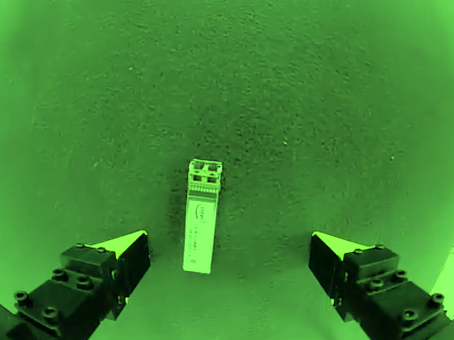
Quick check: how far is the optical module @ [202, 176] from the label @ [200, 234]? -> Around 2.7 centimeters.
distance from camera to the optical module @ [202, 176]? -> Around 9.2 centimeters.
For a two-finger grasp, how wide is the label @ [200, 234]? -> Around 1.3 centimeters.
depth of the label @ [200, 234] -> Around 9.5 centimeters.
